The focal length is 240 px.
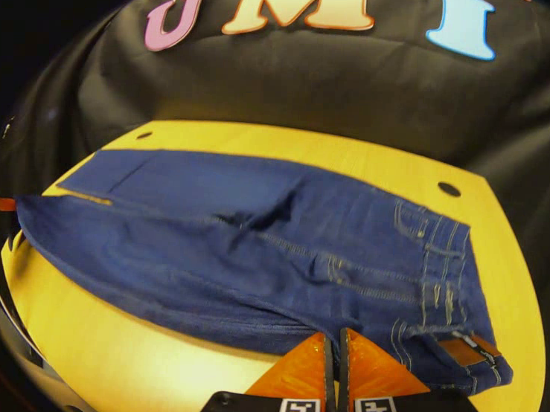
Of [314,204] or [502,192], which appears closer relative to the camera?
[314,204]

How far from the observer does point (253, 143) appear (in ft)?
1.87

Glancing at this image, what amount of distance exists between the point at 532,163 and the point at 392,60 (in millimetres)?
526

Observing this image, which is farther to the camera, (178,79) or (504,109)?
(178,79)

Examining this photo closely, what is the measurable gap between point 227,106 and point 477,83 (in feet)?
2.18

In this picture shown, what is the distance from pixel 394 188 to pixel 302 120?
325mm

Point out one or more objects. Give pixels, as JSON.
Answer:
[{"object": "jeans", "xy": [87, 236]}]

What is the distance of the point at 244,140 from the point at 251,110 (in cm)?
12.7

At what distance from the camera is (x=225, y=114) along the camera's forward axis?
0.67m

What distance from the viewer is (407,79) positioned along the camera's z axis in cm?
42.3

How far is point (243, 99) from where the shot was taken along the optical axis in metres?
0.61

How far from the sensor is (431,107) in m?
0.44

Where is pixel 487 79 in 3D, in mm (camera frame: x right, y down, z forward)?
(459, -380, 323)

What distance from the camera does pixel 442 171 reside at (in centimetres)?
49.0

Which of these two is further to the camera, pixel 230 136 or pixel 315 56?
pixel 230 136

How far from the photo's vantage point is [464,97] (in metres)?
0.39

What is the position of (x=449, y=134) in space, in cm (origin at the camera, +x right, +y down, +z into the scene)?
(42.2, -22.9, 47.0)

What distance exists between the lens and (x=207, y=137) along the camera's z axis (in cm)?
61.0
